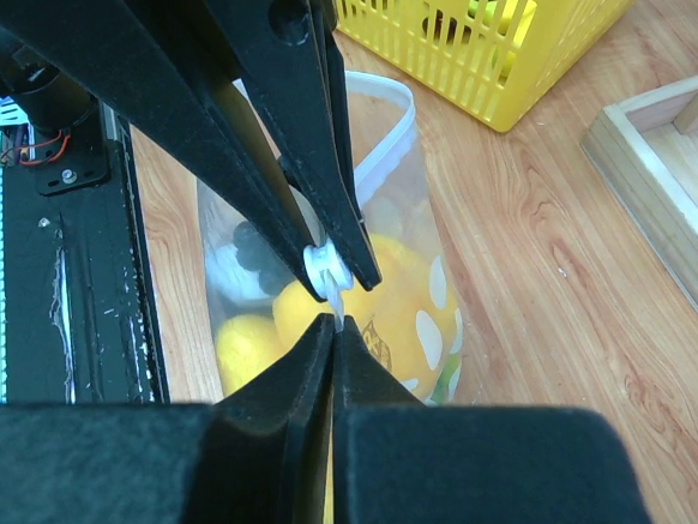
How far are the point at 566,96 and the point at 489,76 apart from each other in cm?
13.3

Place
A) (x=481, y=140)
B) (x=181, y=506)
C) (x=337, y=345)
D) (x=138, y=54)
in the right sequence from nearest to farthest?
(x=181, y=506), (x=138, y=54), (x=337, y=345), (x=481, y=140)

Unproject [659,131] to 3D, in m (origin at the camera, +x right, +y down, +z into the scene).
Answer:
(0.308, -0.130, 0.455)

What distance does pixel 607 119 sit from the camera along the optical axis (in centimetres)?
41.4

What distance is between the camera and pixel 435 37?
427 millimetres

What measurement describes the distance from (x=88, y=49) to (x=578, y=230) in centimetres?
42.8

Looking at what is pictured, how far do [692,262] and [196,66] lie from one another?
0.42m

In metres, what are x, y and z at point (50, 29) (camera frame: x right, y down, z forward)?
(-0.050, -0.039, 0.079)

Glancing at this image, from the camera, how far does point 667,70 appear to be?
49.6 cm

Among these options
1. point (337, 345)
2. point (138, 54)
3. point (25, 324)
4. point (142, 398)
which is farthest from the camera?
point (25, 324)

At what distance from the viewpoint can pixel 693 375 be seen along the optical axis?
368mm

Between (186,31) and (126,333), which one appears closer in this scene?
(186,31)

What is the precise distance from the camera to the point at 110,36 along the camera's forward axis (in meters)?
0.08

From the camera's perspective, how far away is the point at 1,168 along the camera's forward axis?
480mm

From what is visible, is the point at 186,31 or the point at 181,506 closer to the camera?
the point at 181,506

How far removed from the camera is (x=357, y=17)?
1.585 ft

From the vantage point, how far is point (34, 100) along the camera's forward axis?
1.439 feet

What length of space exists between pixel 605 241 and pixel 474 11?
0.757 feet

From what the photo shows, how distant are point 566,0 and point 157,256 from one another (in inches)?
15.18

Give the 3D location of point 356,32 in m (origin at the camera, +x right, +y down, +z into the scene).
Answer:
(0.009, -0.249, 0.506)

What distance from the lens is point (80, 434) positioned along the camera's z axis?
32 mm

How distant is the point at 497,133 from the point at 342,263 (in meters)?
0.39

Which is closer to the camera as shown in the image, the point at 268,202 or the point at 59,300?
the point at 268,202
